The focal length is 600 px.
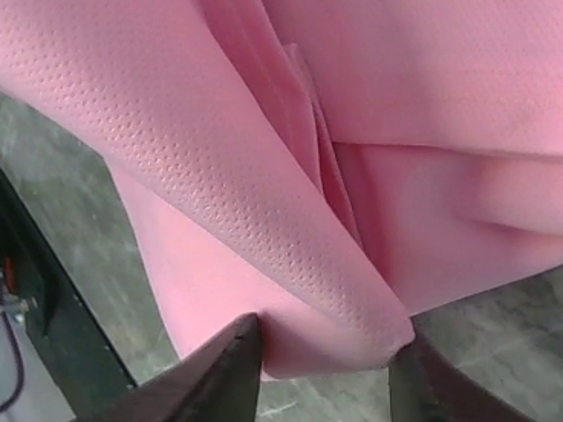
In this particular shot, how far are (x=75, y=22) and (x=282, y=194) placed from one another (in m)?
0.045

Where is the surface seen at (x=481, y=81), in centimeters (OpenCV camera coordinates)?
(4.6, -2.9, 13.5)

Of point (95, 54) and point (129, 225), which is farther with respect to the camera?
point (129, 225)

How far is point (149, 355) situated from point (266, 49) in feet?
0.817

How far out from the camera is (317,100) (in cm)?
16.6

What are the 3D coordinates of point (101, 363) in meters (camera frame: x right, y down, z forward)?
(-0.123, 0.105, 0.419)

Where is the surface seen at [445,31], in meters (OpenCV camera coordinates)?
(0.038, -0.042, 0.140)

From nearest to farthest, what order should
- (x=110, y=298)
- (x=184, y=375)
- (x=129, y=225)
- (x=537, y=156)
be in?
(x=184, y=375) < (x=537, y=156) < (x=129, y=225) < (x=110, y=298)

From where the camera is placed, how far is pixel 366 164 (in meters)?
0.168

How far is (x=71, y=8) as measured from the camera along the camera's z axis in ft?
0.337

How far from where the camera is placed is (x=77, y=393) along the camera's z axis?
47.0 centimetres

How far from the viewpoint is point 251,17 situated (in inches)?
6.17

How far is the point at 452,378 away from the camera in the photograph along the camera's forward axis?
0.315 ft

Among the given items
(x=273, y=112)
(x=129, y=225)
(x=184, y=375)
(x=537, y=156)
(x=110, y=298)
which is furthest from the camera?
(x=110, y=298)

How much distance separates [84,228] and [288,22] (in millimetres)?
258

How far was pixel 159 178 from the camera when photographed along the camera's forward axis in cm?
11.2

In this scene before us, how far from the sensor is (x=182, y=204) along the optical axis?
0.114m

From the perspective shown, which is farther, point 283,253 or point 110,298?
point 110,298

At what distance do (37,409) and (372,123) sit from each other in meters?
0.536

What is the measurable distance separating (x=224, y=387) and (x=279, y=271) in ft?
0.085

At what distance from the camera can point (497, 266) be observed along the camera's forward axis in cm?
14.8

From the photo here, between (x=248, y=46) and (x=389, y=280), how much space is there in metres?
0.073

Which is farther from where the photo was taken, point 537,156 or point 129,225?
point 129,225
